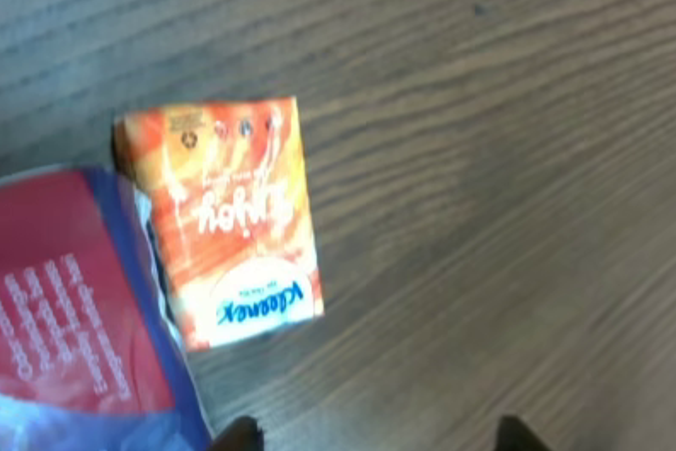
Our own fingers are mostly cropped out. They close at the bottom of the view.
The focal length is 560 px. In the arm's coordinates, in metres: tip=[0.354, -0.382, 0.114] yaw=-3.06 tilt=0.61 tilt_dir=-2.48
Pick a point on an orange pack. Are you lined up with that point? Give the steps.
Orange pack: at (213, 157)
Going straight down, the gripper lands at: (220, 326)
Error right in the picture ≈ 0.000 m
Error up in the picture ≈ 0.051 m
Picture right, in the arm's axes = (cos(yaw), sin(yaw)) = (cos(-3.06), sin(-3.06)) = (-0.997, -0.082)
Picture up, in the arm's axes = (-sin(yaw), cos(yaw)) = (0.082, -0.997)
Move = error right × picture right + error up × picture up = 0.000 × (-0.997, -0.082) + 0.051 × (0.082, -0.997) = (0.004, -0.051) m
Target = tip + move = (0.354, -0.382) + (0.004, -0.051) = (0.358, -0.433) m
Distance to move = √(0.004² + (-0.051)²) = 0.051 m
Lined up (within 0.02 m)? 0.051 ≥ 0.02, so no
